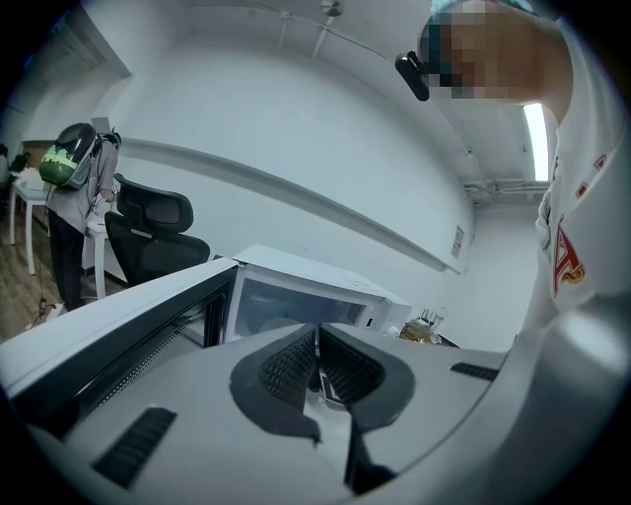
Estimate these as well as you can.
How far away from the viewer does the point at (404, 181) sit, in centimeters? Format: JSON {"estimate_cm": 151.0}
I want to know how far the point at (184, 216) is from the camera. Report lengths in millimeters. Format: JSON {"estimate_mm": 419}
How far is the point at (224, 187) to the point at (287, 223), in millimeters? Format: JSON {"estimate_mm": 657}
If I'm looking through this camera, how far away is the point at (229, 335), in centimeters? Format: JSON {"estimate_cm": 27.6}
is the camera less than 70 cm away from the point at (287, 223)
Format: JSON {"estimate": false}
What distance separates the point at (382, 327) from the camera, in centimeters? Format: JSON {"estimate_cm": 32.4}
